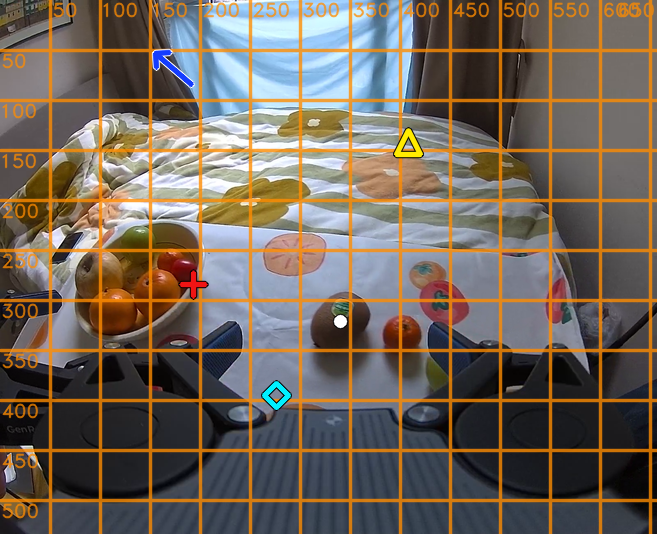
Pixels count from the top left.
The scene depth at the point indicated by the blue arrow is 117.0 cm.
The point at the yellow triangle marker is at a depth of 98.8 cm.
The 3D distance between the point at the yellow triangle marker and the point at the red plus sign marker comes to 90.1 cm.
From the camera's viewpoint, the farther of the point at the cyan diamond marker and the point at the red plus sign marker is the point at the red plus sign marker.
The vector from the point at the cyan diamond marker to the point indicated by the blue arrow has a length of 176.4 cm.
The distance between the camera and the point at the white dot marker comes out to 27.5 cm.
